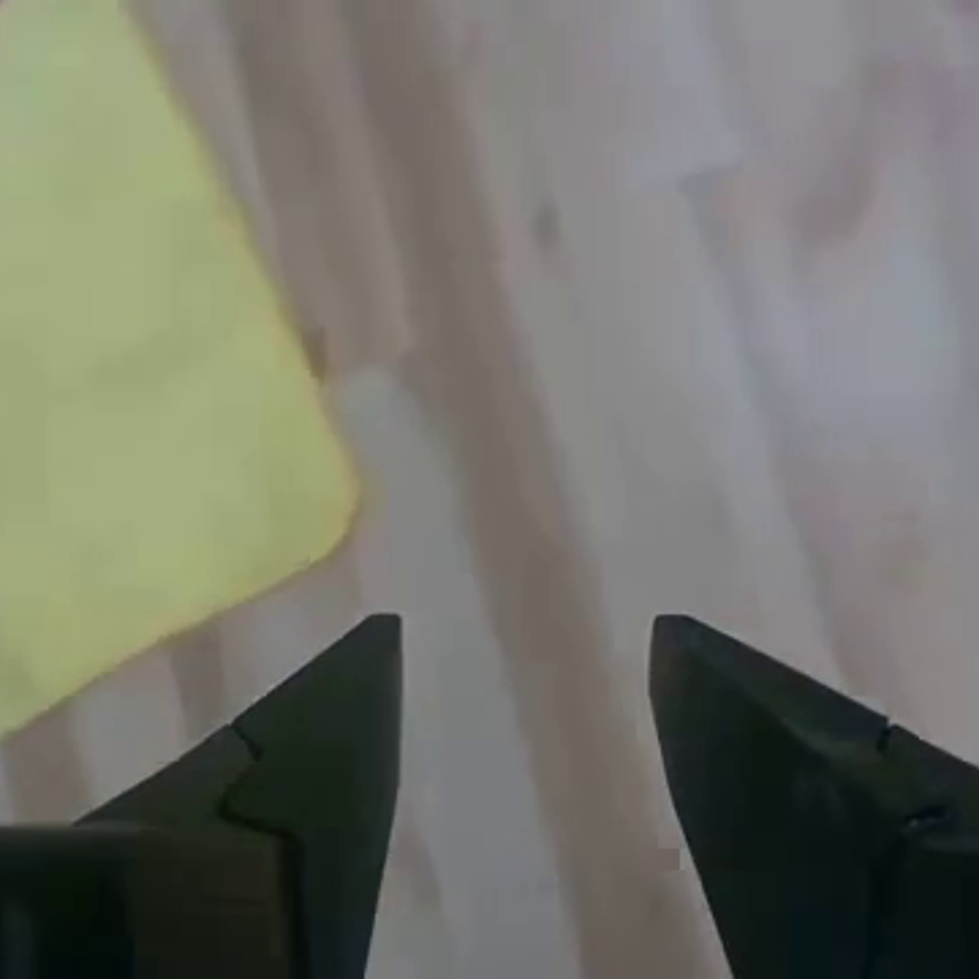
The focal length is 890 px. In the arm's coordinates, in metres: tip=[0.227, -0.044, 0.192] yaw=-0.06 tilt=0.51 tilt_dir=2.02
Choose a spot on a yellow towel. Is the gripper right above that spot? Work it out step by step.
Yellow towel: pixel (20, 463)
Going straight down, the gripper lands at: (633, 597)
Gap right in the picture ≈ -0.255 m
Gap up in the picture ≈ 0.055 m
Picture right, in the arm's axes = (cos(yaw), sin(yaw)) = (cos(-0.06), sin(-0.06)) = (0.998, -0.060)
Picture up, in the arm's axes = (-sin(yaw), cos(yaw)) = (0.060, 0.998)
Move = gap right · picture right + gap up · picture up = -0.255 · (0.998, -0.060) + 0.055 · (0.060, 0.998) = (-0.251, 0.070) m
Goal = tip + move = (0.227, -0.044) + (-0.251, 0.070) = (-0.024, 0.026) m
Length of the move = √((-0.251)² + 0.070²) = 0.261 m
Lined up (within 0.02 m)? 0.261 ≥ 0.02, so no
